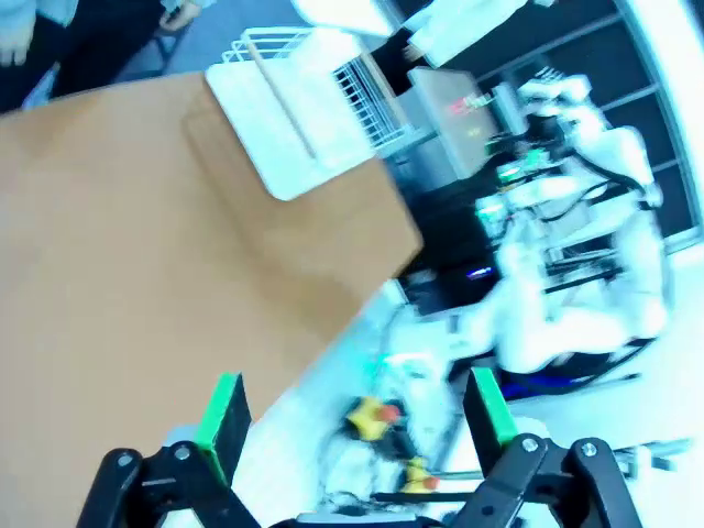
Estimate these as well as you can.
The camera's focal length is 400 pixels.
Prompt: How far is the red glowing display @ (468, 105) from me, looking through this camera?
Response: roughly 216.7cm

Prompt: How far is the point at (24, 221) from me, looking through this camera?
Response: roughly 37.2cm

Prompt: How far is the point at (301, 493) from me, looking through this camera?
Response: roughly 69.1cm

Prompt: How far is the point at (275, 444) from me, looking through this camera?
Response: roughly 68.7cm

